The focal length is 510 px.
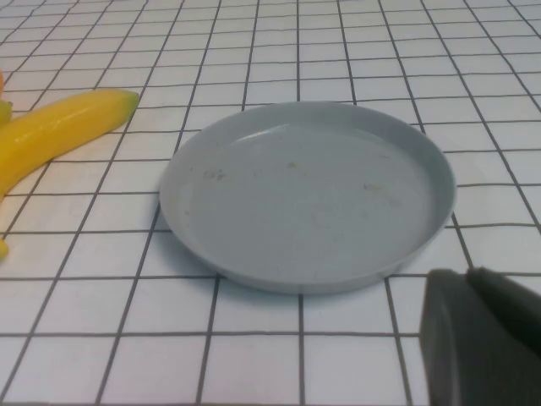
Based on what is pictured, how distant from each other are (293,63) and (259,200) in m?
0.207

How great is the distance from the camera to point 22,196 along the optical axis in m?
0.367

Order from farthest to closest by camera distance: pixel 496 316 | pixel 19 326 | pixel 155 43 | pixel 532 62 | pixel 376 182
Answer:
pixel 155 43 → pixel 532 62 → pixel 376 182 → pixel 19 326 → pixel 496 316

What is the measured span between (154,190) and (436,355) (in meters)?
0.283

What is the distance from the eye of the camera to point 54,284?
30.3 centimetres

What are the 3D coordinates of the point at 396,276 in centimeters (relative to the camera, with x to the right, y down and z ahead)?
(7.2, 3.5, 29.0)

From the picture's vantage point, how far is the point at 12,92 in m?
0.489

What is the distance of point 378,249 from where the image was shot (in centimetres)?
30.4

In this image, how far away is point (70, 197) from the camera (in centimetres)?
36.3

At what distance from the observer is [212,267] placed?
28.6 cm

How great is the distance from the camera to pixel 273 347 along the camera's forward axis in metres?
0.261

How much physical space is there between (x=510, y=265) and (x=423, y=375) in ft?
0.305

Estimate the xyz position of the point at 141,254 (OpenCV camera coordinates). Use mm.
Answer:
(-78, 25, 317)

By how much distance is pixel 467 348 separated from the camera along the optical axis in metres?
0.082

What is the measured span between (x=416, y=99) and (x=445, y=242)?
171 mm

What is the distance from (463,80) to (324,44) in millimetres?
147

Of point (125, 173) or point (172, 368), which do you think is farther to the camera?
point (125, 173)

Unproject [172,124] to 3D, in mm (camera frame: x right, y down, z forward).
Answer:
(-80, -74, 428)

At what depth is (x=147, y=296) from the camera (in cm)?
29.1

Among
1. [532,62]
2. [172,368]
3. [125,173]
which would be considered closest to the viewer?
[172,368]

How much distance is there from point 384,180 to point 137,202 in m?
0.170

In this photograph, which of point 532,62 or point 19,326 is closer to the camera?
point 19,326

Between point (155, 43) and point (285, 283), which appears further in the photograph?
point (155, 43)
